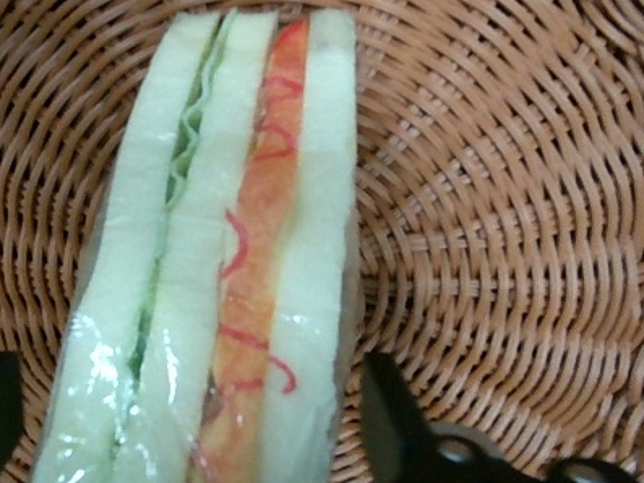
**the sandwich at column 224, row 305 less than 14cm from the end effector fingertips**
Yep

